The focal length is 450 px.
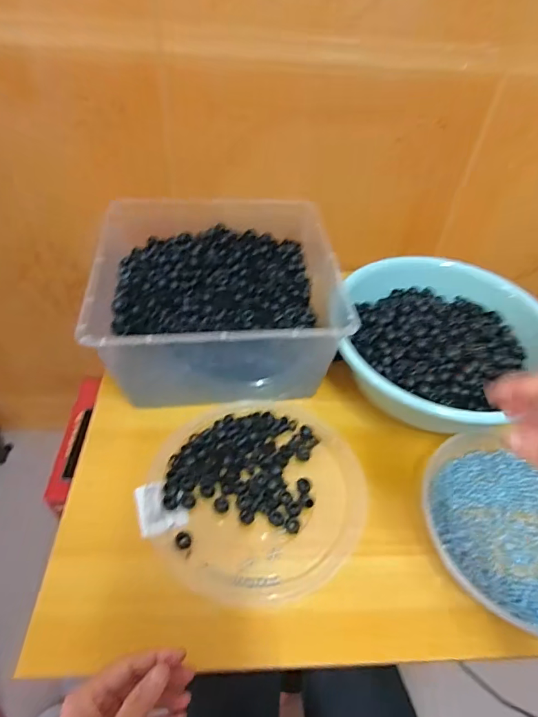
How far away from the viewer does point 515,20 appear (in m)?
0.546

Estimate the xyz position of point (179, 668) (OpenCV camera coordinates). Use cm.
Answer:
(-6.9, 23.8, 34.4)

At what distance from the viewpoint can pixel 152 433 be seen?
0.606 meters

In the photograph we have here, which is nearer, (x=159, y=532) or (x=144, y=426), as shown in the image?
(x=159, y=532)

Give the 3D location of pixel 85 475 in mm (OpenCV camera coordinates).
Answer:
(-204, 131, 508)

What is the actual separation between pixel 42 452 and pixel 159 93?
92.0 cm

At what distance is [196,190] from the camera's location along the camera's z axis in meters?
0.682

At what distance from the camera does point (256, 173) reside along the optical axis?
0.675 meters

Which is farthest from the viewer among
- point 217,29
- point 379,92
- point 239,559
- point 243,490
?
point 379,92

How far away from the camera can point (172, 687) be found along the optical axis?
338 mm

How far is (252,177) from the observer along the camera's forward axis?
0.678m

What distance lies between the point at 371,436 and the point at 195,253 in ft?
1.181

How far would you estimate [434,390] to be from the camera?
21.03 inches

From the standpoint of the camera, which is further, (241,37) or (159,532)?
(241,37)

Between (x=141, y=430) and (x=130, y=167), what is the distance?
36.9 cm

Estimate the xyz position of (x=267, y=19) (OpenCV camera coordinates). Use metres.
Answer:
(-0.002, -0.407, 0.550)

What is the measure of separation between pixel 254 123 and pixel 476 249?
437mm

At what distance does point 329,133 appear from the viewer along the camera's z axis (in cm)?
64.3

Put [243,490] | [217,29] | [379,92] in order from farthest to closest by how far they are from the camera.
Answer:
1. [379,92]
2. [217,29]
3. [243,490]

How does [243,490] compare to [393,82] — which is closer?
[243,490]

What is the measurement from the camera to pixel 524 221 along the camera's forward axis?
774 mm

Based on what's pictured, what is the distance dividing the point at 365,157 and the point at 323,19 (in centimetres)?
17.7

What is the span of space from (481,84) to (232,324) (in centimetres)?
46.7
